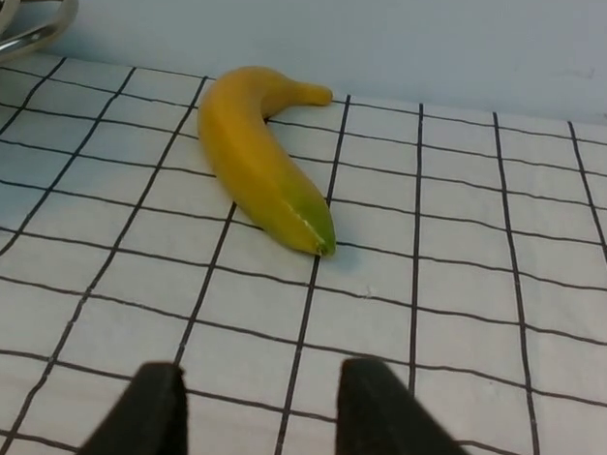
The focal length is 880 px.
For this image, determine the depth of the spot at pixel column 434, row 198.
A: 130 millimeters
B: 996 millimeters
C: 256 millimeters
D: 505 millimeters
D
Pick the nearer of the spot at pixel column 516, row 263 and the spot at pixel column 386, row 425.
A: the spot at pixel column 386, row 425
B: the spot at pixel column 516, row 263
A
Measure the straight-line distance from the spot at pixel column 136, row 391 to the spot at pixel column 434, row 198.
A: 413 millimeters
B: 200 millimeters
A
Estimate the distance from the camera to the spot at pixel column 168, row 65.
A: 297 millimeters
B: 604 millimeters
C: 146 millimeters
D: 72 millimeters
B
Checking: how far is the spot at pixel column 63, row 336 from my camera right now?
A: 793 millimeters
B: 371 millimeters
B
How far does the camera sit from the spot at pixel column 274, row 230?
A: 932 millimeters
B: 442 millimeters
B
